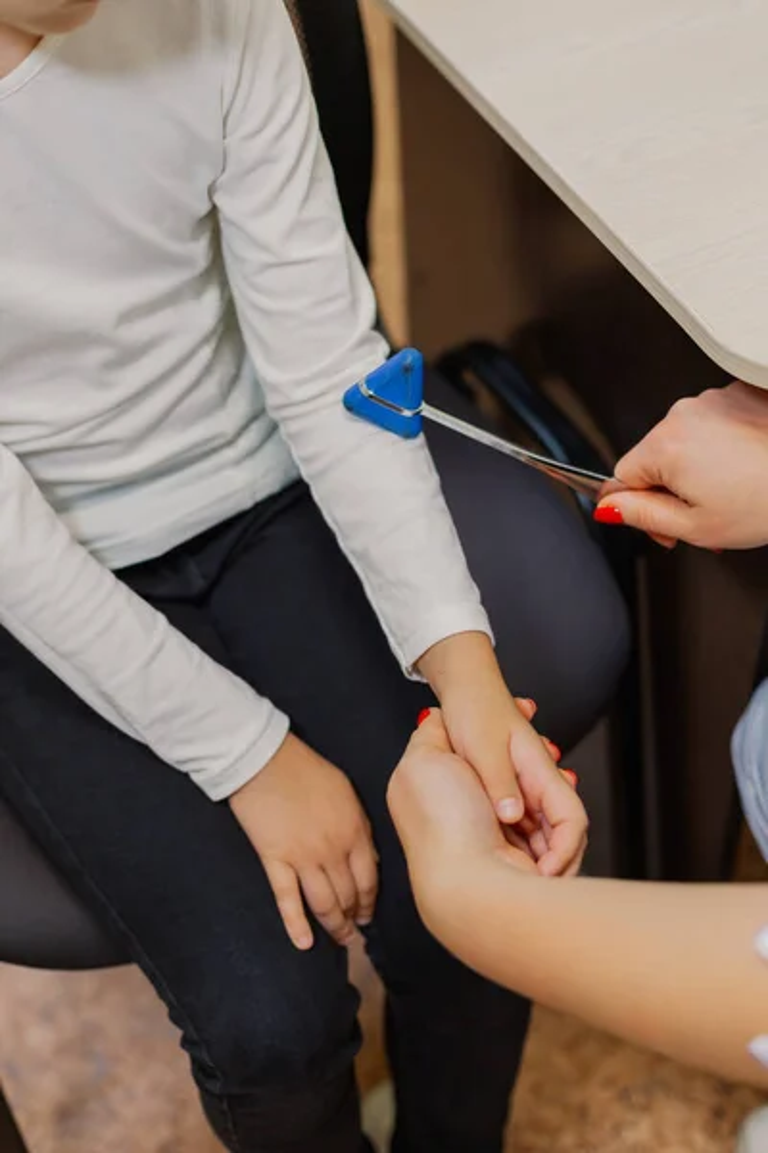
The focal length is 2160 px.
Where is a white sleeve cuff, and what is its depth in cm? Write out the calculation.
Position in the image: (440, 633)
Edges: (398, 658), (482, 608)
Size in the image = √((482 - 398)² + (658 - 608)²) = 98 px
Actual size ≈ 6.5 cm
Depth = focal length · actual size / size in the image = 2160 · 6.5 / 98 = 143.3 cm
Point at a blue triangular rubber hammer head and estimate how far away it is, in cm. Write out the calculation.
Position in the image: (392, 394)
Edges: (369, 423), (421, 356)
Size in the image = √((421 - 369)² + (423 - 356)²) = 85 px
Actual size ≈ 5.7 cm
Depth = focal length · actual size / size in the image = 2160 · 5.7 / 85 = 144.8 cm
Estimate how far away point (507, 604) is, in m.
1.532
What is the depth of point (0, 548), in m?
1.380
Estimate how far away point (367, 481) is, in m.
1.456
